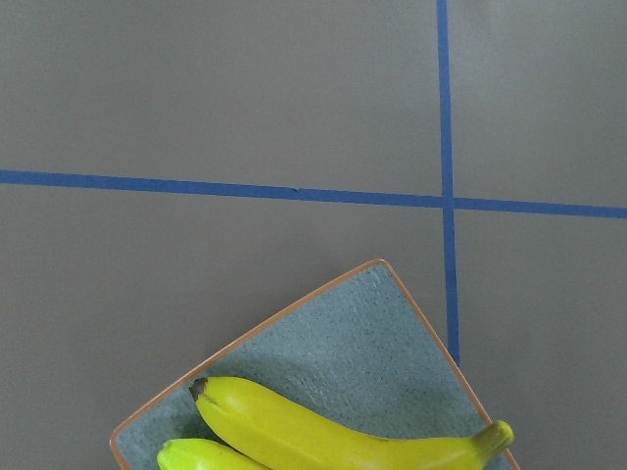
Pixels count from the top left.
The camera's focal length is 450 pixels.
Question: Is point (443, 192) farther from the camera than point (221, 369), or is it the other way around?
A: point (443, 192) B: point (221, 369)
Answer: A

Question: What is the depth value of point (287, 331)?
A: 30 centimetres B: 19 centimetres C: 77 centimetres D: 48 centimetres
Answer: A

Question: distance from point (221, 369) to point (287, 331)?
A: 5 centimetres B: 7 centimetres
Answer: A

